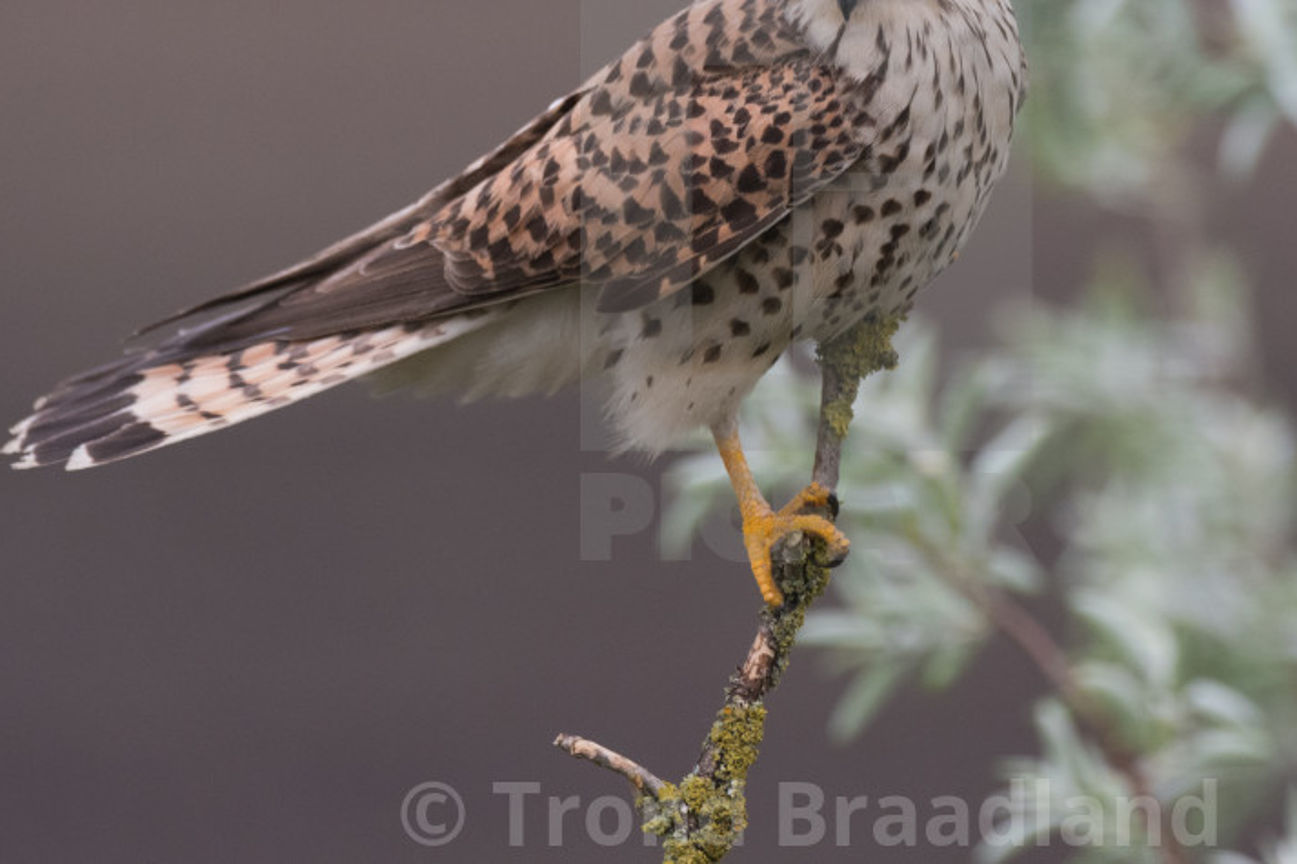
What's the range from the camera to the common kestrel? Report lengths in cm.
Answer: 87.0 centimeters
